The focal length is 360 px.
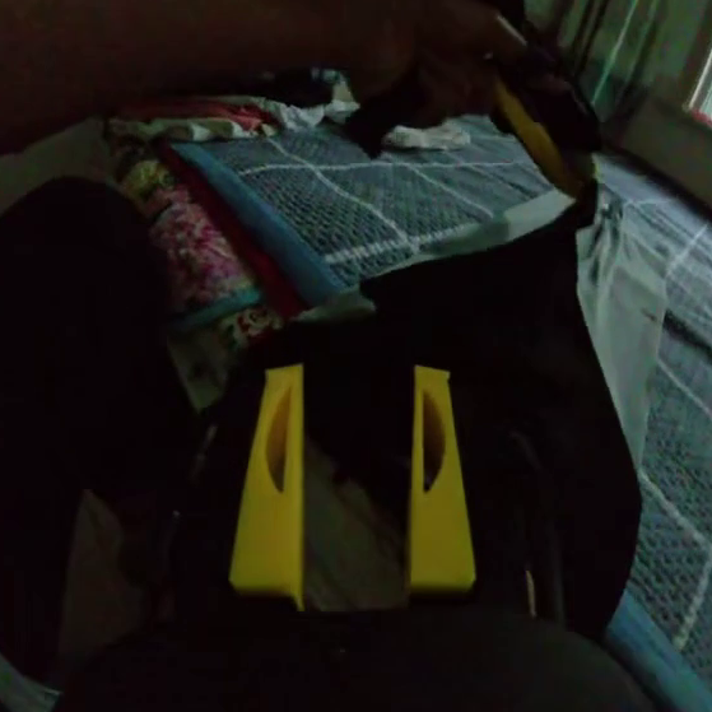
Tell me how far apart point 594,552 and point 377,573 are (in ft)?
0.472

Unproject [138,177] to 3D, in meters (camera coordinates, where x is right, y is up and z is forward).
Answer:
(-0.354, 0.290, 0.483)

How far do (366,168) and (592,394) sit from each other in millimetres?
484

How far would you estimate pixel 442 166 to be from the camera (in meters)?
0.648

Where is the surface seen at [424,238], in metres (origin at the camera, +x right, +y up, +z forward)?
(0.081, 0.141, 0.411)

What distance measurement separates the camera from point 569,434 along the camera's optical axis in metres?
0.236

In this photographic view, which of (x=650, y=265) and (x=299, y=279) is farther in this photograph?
(x=650, y=265)

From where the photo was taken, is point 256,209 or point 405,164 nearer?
point 256,209

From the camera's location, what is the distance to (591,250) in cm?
48.7

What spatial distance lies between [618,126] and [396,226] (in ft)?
7.711

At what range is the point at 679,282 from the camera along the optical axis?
0.558m

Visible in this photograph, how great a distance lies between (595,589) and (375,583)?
0.142 m

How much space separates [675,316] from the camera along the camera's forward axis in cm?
44.5

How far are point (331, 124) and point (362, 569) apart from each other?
856 millimetres

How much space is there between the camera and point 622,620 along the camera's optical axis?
0.506ft

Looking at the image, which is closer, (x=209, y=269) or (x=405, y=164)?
(x=209, y=269)

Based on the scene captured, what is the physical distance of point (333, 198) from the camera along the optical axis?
1.456 ft

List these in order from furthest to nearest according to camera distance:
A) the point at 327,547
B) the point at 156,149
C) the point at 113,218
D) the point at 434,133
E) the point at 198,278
1. the point at 434,133
2. the point at 156,149
3. the point at 198,278
4. the point at 113,218
5. the point at 327,547

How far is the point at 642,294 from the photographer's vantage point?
446 mm

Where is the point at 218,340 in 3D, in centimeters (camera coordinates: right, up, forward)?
(-12.3, 1.4, 30.8)

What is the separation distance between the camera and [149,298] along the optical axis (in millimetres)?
304

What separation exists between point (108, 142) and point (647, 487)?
1.059m

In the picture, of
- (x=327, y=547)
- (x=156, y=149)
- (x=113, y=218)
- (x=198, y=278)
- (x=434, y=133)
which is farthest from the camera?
(x=434, y=133)
